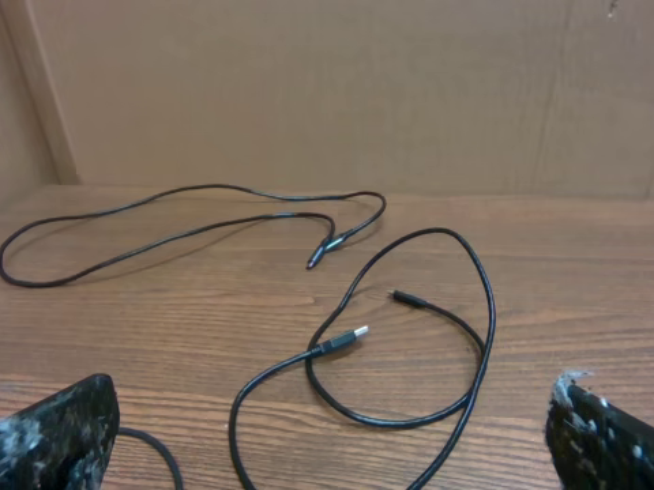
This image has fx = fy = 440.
Operator: is the camera less than 8 inches away from the spot at pixel column 27, row 364
a: Yes
b: No
Robot: b
Operator: Looking at this photo, what's the depth of the spot at pixel column 279, row 436?
a: 17 inches
b: 11 inches
Robot: b
Operator: the spot at pixel column 48, row 164 vs the spot at pixel column 551, row 361, which is further away
a: the spot at pixel column 551, row 361
b: the spot at pixel column 48, row 164
Robot: b
Operator: Roughly how far is the spot at pixel column 279, row 436 from the spot at pixel column 27, row 364 in the actual scene?
a: 5 inches
b: 3 inches
c: 9 inches
Robot: c
Operator: Estimate the camera's range to the spot at pixel column 608, row 85.
a: 4 inches
b: 20 inches
c: 9 inches
d: 44 inches
Robot: b
Operator: Between the spot at pixel column 551, row 361 and the spot at pixel column 217, row 196, what's the distance?
a: 12 inches
b: 19 inches
Robot: b
Operator: Estimate the camera's range to the spot at pixel column 497, row 249.
a: 18 inches
b: 11 inches
Robot: a
Operator: What depth would a depth sensor at the camera report for the spot at pixel column 217, row 196?
a: 25 inches
b: 16 inches
Robot: a
